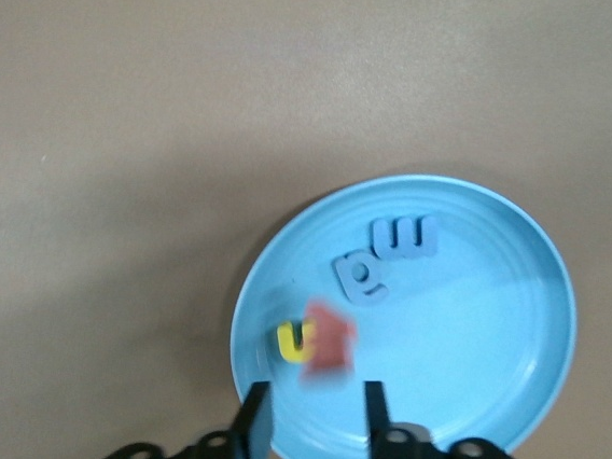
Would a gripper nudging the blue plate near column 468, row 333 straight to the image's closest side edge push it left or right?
right
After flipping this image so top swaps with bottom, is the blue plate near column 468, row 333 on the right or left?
right
